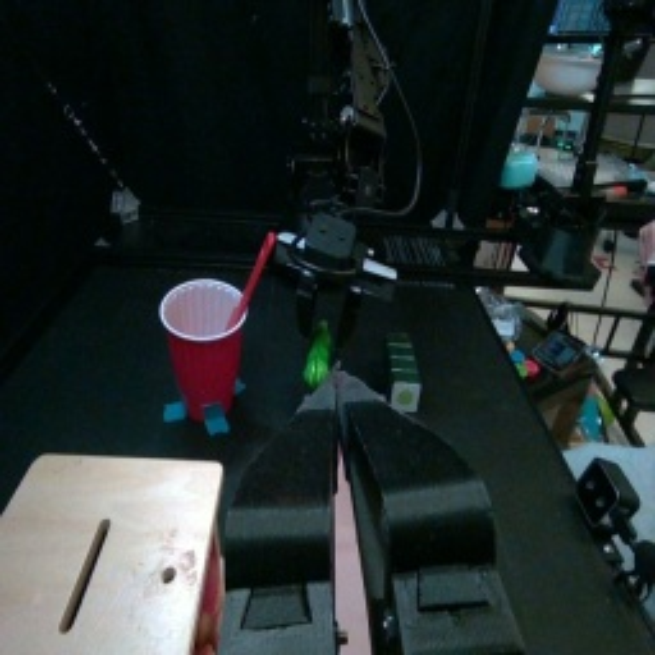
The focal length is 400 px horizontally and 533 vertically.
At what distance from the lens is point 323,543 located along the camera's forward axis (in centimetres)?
6.4

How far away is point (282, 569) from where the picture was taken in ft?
0.212

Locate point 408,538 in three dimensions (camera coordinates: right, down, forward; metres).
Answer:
(0.013, 0.025, 0.065)

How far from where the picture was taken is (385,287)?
0.467m

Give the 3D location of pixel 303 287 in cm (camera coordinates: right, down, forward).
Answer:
(-2.9, -3.6, 45.0)

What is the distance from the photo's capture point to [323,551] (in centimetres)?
6.4

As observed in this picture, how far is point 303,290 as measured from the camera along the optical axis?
451 millimetres

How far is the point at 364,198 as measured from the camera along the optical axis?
52.3 cm

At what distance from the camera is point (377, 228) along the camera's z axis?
935 millimetres

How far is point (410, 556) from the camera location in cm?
6.5

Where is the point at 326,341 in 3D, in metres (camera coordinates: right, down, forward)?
(-0.003, 0.009, 0.453)

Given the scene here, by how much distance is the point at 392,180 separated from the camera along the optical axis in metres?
1.020
